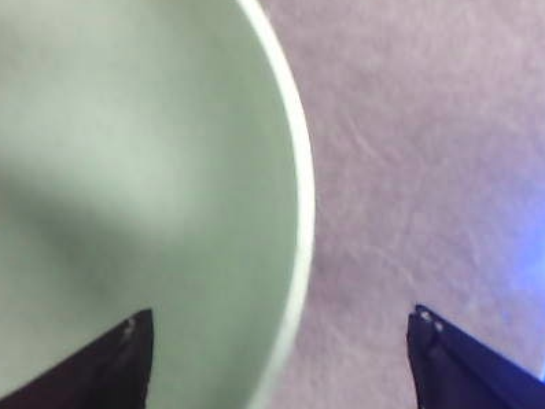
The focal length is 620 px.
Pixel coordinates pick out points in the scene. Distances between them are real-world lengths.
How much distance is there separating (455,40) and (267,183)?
106 mm

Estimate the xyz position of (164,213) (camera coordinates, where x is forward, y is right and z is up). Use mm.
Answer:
(204, -35, -3)

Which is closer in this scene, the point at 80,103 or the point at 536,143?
the point at 80,103

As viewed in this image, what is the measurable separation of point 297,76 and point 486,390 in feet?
0.564

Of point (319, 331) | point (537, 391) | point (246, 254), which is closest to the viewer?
point (537, 391)

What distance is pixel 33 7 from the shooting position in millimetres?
196

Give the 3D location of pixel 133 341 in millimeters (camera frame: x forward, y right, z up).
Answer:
(101, -22, -22)

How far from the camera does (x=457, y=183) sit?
239 millimetres

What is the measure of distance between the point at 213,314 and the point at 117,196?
51 mm

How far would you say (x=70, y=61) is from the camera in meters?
0.200

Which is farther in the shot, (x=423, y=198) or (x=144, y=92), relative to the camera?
(x=423, y=198)

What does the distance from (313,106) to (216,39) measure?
0.054 meters

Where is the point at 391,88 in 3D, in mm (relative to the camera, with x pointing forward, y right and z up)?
(242, 46, 45)

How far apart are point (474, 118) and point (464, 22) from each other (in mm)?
39

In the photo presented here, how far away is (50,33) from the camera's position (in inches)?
7.80

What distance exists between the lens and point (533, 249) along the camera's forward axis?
0.238 m

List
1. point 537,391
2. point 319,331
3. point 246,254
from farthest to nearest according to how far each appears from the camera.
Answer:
point 319,331 > point 246,254 > point 537,391

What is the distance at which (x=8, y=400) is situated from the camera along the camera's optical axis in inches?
3.20

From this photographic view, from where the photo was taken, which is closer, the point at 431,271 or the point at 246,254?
the point at 246,254

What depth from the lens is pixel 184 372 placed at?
7.42 inches

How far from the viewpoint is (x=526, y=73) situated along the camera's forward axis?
245 mm

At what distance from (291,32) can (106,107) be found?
0.265 feet

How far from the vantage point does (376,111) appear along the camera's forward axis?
240 millimetres
